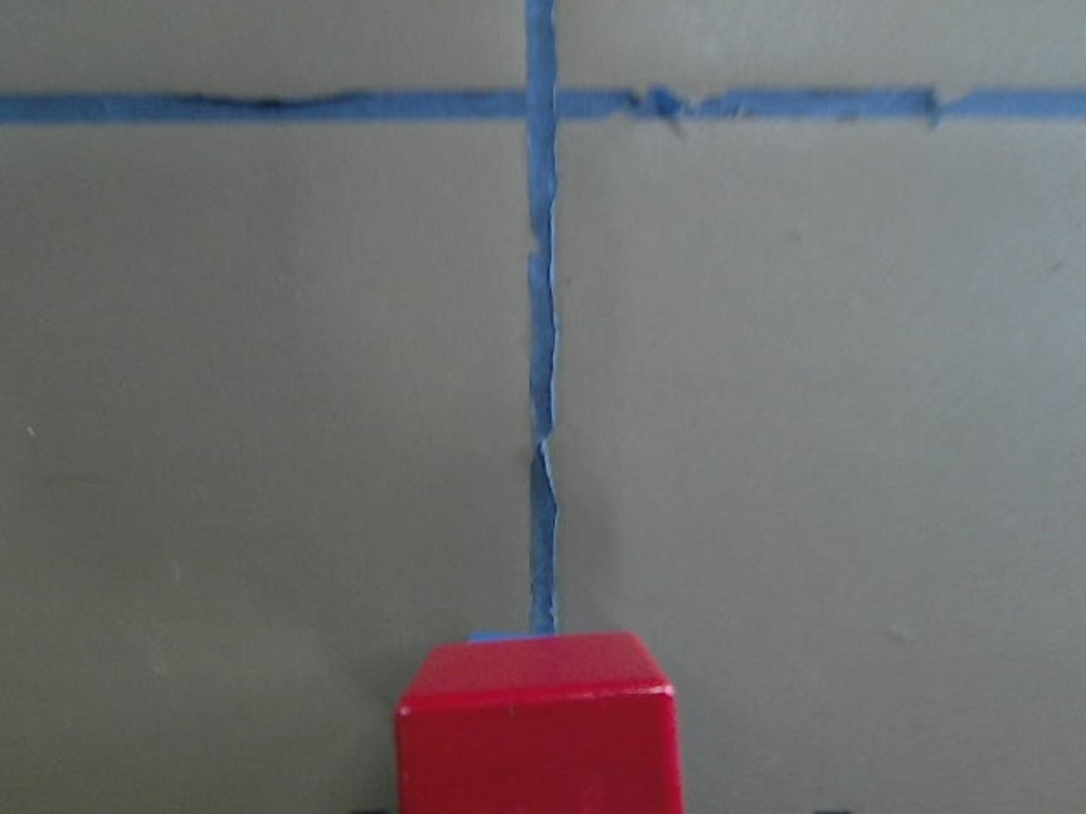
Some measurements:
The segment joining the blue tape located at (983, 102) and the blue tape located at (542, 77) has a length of 14 centimetres.
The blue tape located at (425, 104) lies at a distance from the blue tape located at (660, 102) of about 7 centimetres.
